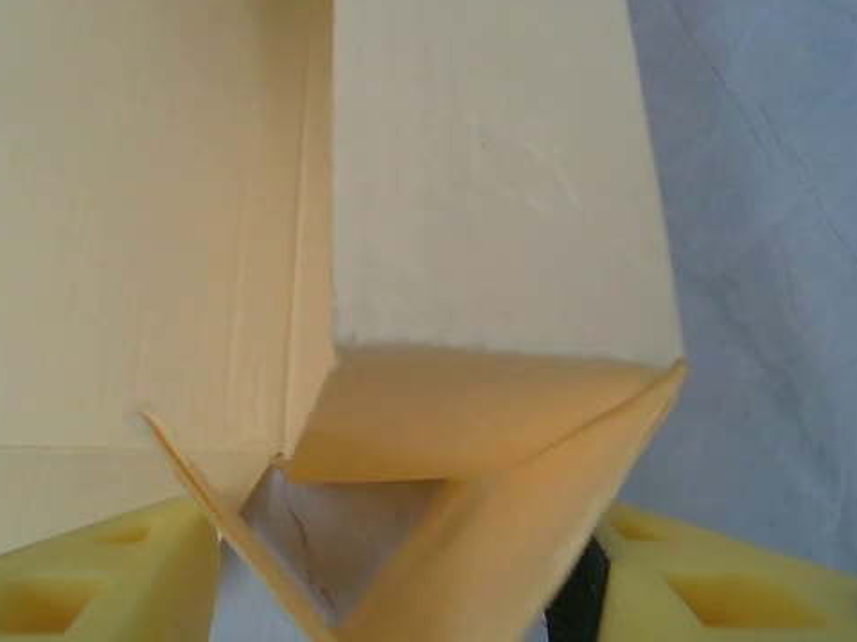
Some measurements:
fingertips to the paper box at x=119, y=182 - 12.8 cm
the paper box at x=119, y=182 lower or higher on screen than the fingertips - higher
